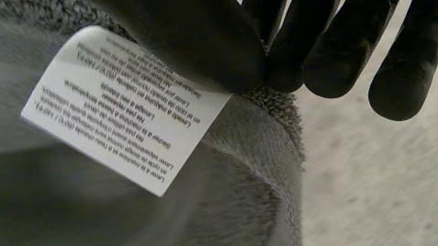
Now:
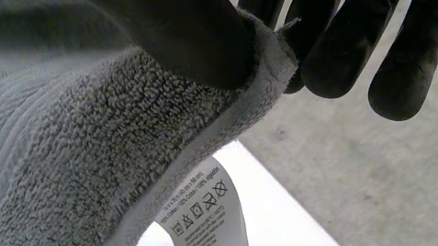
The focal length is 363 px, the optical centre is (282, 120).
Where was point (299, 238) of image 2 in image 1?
out of view
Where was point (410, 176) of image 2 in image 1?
out of view
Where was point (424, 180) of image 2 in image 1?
out of view
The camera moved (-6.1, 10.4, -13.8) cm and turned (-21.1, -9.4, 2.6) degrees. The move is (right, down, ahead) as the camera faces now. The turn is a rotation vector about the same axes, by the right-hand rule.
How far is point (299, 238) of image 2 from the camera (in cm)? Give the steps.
Match in image 1: out of view, so can't triangulate
Depth: about 60.8 cm
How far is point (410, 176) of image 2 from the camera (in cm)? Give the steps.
Match in image 1: out of view, so can't triangulate
Depth: about 64.1 cm
